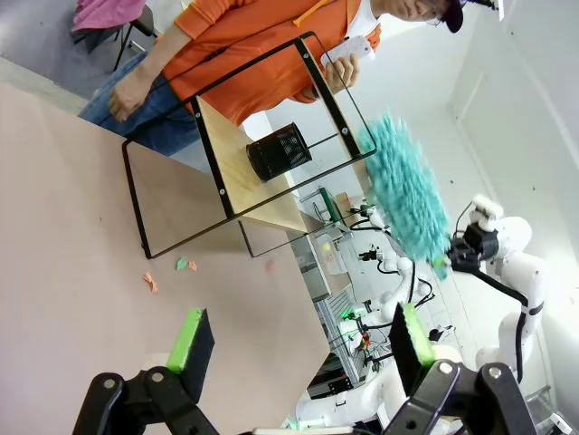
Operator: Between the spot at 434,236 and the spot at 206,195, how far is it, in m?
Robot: 0.496 m.
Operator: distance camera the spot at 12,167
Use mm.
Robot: 270 mm.
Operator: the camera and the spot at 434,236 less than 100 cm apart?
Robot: Yes.
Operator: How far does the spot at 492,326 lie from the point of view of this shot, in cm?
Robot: 326.6 cm.
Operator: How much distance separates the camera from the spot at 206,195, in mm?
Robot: 737 mm.
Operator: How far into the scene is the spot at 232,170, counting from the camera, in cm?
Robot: 47.7 cm.
